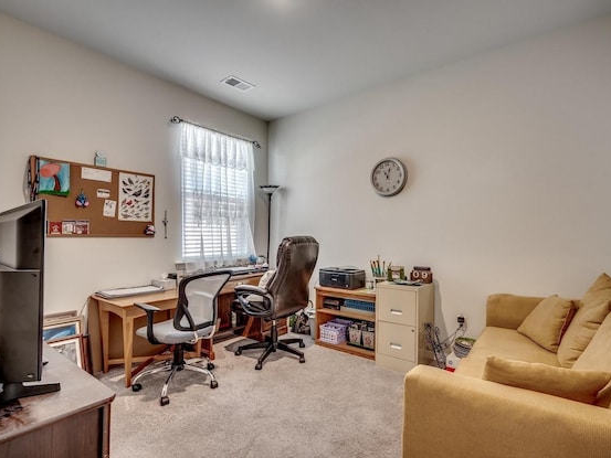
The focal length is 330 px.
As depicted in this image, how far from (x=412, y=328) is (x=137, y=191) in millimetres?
2917

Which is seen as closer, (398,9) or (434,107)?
(398,9)

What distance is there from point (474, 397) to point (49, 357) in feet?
5.64

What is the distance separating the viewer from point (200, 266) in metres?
3.77

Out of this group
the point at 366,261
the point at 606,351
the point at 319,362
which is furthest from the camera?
the point at 366,261

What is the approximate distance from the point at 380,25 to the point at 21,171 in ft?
9.89

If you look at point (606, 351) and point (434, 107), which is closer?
point (606, 351)

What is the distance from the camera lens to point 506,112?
2807 mm

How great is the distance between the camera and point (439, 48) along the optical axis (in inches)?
112

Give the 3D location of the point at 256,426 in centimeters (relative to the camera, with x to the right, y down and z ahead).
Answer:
(-31, 126, 209)

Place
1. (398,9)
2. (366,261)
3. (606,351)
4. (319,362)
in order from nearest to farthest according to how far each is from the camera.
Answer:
(606,351) < (398,9) < (319,362) < (366,261)

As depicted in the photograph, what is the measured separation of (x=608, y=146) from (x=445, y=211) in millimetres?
1259

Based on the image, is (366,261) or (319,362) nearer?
(319,362)

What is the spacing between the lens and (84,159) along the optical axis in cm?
289

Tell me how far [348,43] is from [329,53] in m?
0.22

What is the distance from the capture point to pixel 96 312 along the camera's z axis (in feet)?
9.70

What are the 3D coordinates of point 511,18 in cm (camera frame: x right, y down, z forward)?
(157, -161, 244)

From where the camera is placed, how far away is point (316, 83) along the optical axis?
3.54 m

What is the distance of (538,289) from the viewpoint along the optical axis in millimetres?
2633

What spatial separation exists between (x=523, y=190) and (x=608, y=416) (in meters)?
2.16

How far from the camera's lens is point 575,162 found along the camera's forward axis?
2.49 meters

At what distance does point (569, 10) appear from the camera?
2.34 m

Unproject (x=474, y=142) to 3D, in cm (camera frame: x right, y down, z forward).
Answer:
(157, -80, 297)
